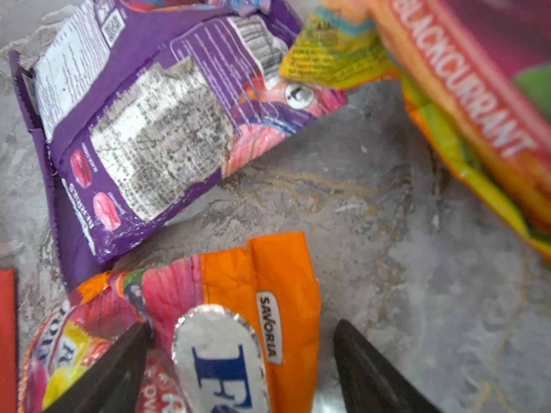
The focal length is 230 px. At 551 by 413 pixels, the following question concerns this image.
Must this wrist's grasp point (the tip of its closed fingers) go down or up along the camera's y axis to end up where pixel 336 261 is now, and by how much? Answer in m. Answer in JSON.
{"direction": "up", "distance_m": 0.027}

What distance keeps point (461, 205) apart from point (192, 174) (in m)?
0.11

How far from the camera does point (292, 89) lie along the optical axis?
0.317 feet

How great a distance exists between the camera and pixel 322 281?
0.347 feet

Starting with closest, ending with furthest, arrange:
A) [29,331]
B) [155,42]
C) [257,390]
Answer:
[257,390], [155,42], [29,331]

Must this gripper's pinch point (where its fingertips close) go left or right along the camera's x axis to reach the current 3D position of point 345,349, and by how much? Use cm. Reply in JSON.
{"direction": "right", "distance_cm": 4.1}

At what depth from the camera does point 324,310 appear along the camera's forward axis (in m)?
0.10

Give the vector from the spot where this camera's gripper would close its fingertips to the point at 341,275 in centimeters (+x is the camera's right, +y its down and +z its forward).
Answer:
(4.3, -2.2, 1.1)

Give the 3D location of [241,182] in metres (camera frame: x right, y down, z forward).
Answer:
(-0.018, -0.012, 0.115)

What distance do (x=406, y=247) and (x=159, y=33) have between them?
5.16 inches

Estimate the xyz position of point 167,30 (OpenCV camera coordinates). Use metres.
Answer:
(-0.046, -0.070, 0.090)

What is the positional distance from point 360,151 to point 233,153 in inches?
2.17

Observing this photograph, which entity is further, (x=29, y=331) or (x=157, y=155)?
(x=29, y=331)

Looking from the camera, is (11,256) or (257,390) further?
(11,256)

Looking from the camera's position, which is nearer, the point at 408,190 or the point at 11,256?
the point at 408,190

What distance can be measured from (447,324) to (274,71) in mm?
114

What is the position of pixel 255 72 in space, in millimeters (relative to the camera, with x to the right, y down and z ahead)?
(-9, -52, 94)

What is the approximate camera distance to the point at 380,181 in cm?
10.4

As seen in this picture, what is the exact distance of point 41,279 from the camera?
5.33 inches

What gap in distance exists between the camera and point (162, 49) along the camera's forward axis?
3.54 inches

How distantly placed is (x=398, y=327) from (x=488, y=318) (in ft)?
0.09

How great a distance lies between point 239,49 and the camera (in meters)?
0.09

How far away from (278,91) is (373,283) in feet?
0.28

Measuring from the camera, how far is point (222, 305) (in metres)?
0.07

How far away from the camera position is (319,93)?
98 mm

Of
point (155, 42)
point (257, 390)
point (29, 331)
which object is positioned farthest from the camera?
point (29, 331)

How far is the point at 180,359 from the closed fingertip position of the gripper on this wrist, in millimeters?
27
